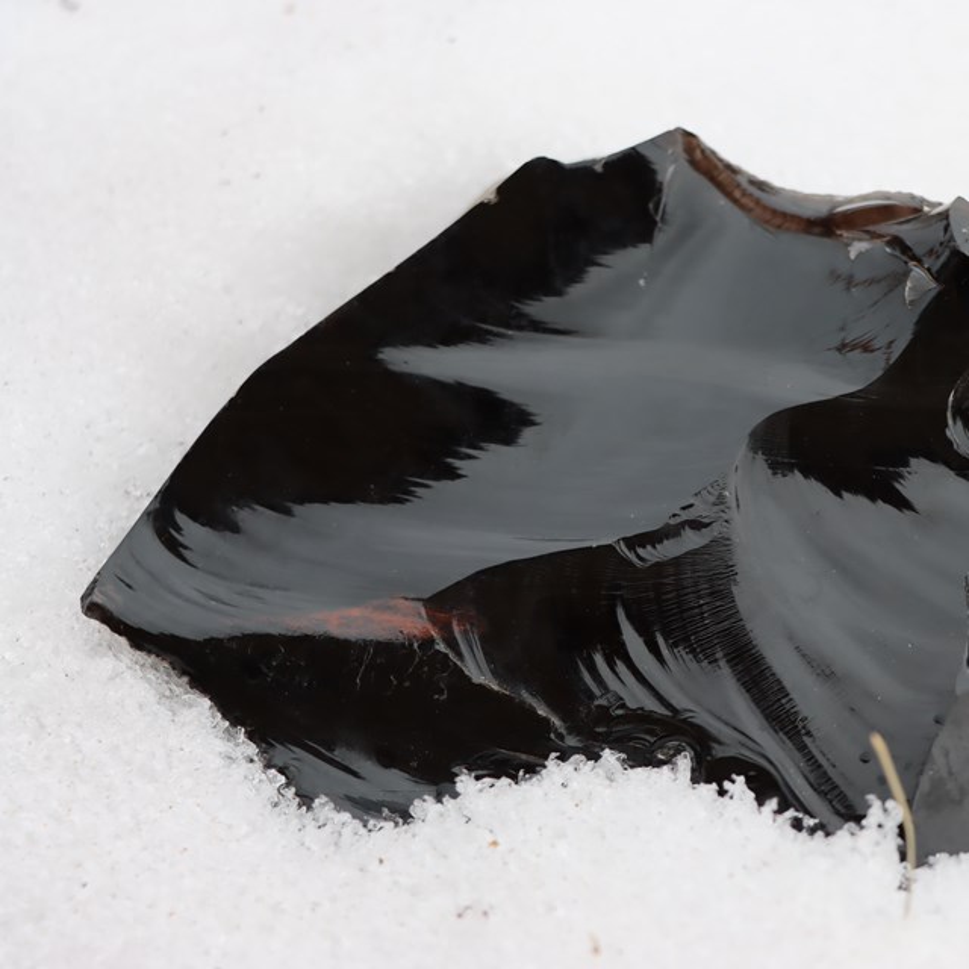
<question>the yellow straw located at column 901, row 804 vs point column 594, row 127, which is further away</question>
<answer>point column 594, row 127</answer>
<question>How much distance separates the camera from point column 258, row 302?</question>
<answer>281 millimetres</answer>
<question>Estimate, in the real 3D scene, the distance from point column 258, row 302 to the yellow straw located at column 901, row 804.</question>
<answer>125 millimetres</answer>
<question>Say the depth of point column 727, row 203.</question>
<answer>254 millimetres</answer>
